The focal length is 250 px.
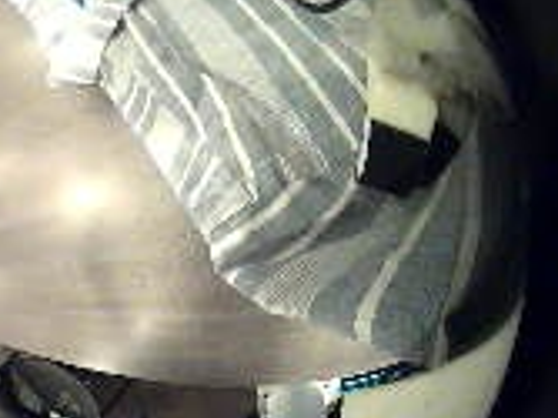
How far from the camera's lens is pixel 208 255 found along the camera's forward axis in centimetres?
20.6

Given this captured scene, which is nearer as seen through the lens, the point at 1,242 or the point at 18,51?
the point at 18,51

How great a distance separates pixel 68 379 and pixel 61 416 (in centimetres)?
41.9

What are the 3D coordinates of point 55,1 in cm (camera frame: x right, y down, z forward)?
(-11.9, -15.9, 10.2)

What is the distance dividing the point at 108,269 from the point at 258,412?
0.364 m

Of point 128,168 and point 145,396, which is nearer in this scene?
point 128,168

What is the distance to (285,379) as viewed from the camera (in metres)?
0.263

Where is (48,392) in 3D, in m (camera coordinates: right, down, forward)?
(-0.954, 0.997, 0.707)

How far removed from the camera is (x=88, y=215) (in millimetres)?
177

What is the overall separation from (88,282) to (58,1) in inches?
10.26

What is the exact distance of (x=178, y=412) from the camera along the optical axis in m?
1.409

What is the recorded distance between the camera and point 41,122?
0.145 m

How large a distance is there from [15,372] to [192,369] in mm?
1353

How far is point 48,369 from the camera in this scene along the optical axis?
64.8cm

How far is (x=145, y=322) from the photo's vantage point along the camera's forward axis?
21.8 cm

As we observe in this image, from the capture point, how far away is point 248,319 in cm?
23.0

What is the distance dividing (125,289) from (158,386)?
159.6 centimetres

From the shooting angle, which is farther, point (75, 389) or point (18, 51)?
point (75, 389)

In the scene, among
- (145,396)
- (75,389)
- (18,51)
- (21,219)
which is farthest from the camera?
(145,396)

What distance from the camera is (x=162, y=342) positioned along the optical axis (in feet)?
0.750

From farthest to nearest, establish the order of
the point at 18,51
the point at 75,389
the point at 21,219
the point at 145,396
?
the point at 145,396, the point at 75,389, the point at 21,219, the point at 18,51

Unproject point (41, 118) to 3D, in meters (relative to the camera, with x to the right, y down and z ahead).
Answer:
(-0.186, -0.090, 0.144)

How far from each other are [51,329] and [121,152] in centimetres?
26.1
